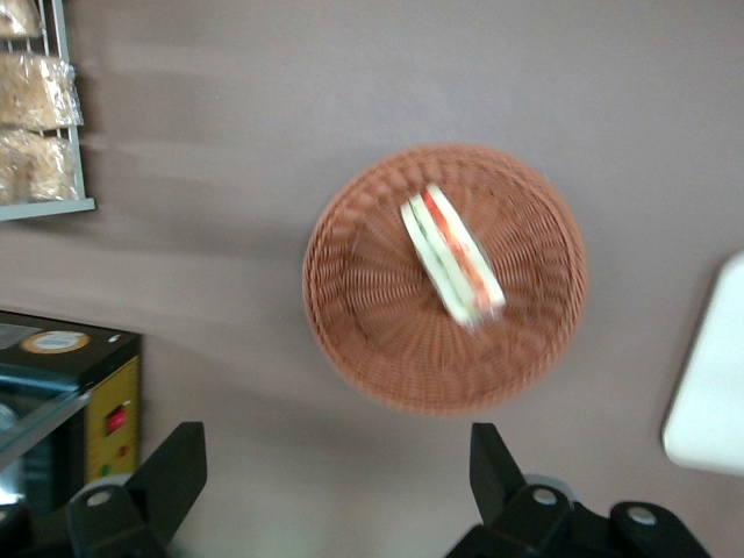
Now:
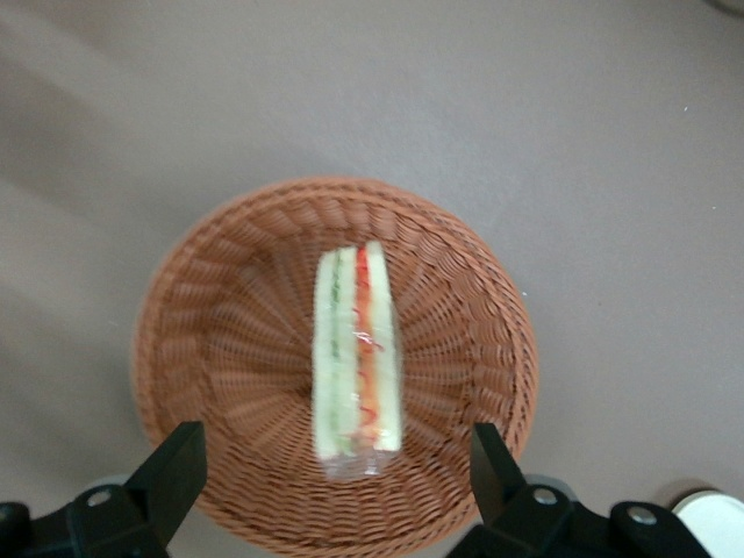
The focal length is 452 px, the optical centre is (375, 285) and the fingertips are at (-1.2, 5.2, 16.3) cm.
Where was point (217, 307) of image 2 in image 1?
[346, 274]
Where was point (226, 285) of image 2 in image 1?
[345, 258]
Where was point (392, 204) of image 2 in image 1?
[433, 155]
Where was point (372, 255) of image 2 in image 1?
[433, 193]
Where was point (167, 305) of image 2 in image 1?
[317, 284]
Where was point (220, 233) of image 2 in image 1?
[333, 223]
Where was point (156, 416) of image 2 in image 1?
[341, 358]
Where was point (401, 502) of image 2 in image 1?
[520, 354]
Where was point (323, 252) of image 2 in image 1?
[399, 207]
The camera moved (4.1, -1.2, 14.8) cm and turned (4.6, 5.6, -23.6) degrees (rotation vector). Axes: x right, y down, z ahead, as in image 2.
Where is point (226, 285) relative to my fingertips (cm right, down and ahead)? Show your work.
Same point in image 1: (345, 258)
Lens distortion: small
With the camera's turn undone = (345, 258) rotated by (-4.6, -5.6, 23.6) degrees = (308, 274)
Shift in x = 308 - 226 = 82 px
Pixels from centre = 308 - 375 = -67 px
Depth = (focal length · move right - pixels from centre · move ahead) / shift = (452 · 4.1 - (-67) · 14.8) / 82 = (1853.2 - (-991.6)) / 82 = 2844.8 / 82 = 34.7 cm
Right of the camera = (x - centre x) · depth / focal length = (226 - 375) · 34.7 / 452 = -11.4 cm
Down from the camera = (y - centre y) · depth / focal length = (285 - 285) · 34.7 / 452 = 0.0 cm
Offset = (right, down, depth) - fingertips = (-11.4, 0.0, 34.7) - (-1.2, 5.2, 16.3) = (-10.2, -5.2, 18.4) cm
Would closing now pinch that exact spot? no
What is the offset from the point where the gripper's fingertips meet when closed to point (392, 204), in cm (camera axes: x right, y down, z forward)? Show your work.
Same point in image 1: (433, 155)
Lens distortion: small
With the camera's turn undone = (433, 155) rotated by (-4.6, -5.6, 23.6) degrees = (428, 218)
Shift in x = 428 - 392 = 36 px
Pixels from centre = 428 - 375 = 53 px
Depth = (focal length · move right - pixels from centre · move ahead) / shift = (452 · 4.1 - 53 · 14.8) / 36 = (1853.2 - 784.4) / 36 = 1068.8 / 36 = 29.7 cm
Right of the camera = (x - centre x) · depth / focal length = (392 - 375) · 29.7 / 452 = 1.1 cm
Down from the camera = (y - centre y) · depth / focal length = (204 - 285) · 29.7 / 452 = -5.3 cm
Offset = (right, down, depth) - fingertips = (1.1, -5.3, 29.7) - (-1.2, 5.2, 16.3) = (2.3, -10.5, 13.4) cm
Would closing now pinch that exact spot? no
